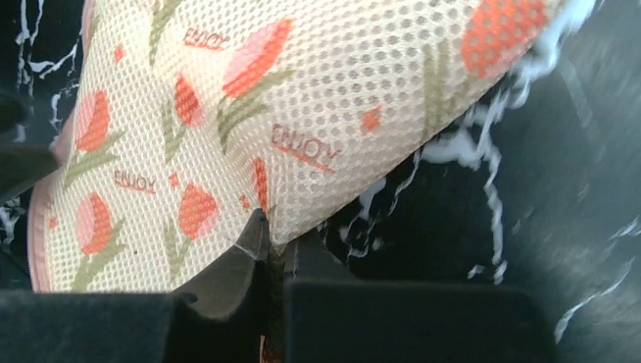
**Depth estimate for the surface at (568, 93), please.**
I'd estimate 0.129 m.

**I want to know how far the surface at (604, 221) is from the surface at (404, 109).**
About 0.072 m apart.

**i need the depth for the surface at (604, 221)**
It's about 0.131 m away.

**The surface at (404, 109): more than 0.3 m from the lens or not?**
nope

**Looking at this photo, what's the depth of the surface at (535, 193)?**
Maybe 0.138 m.

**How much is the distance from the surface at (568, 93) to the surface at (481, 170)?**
Looks like 0.034 m.

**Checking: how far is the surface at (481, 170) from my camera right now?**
Looks like 0.143 m.

